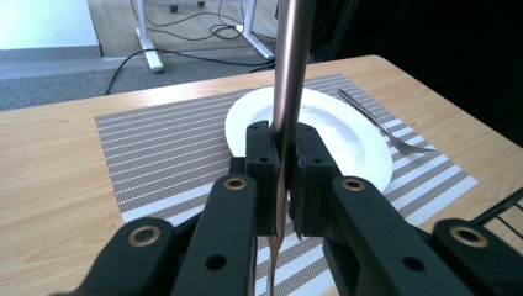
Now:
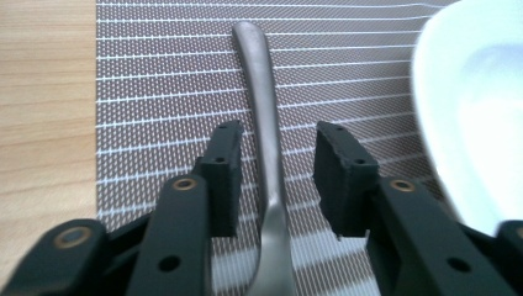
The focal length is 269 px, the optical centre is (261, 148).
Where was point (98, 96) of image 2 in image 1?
[105, 156]
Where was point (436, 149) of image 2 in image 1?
[232, 144]
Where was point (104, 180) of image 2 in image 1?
[115, 183]
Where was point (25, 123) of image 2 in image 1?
[79, 170]
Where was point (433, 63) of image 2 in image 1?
[237, 117]
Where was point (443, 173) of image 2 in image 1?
[234, 150]
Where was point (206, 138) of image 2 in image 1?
[154, 163]
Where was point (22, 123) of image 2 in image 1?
[78, 170]
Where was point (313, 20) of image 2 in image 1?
[197, 110]
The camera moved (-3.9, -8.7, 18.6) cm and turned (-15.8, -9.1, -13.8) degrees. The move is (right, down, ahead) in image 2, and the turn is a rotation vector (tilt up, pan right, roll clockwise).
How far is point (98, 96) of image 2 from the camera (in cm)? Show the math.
Same point in image 1: (105, 156)
Lens distortion: small
Without the rotation = (105, 156) rotated by (15.8, 9.1, 13.8) degrees = (163, 51)
Parallax in x = 163 - 98 = 65 px
Pixels from centre = 163 - 261 = -98 px
Depth = (focal length * move right - pixels from centre * move ahead) / parallax = (269 * (-3.9) - (-98) * 18.6) / 65 = (-1049.1 - (-1822.8)) / 65 = 773.7 / 65 = 11.9 cm
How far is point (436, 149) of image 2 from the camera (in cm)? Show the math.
Same point in image 1: (232, 144)
Lens distortion: small
Without the rotation = (232, 144) rotated by (15.8, 9.1, 13.8) degrees = (285, 66)
Parallax in x = 285 - 436 = -151 px
Pixels from centre = 285 - 261 = 24 px
Depth = (focal length * move right - pixels from centre * move ahead) / parallax = (269 * (-3.9) - 24 * 18.6) / (-151) = (-1049.1 - 446.4) / (-151) = -1495.5 / (-151) = 9.9 cm
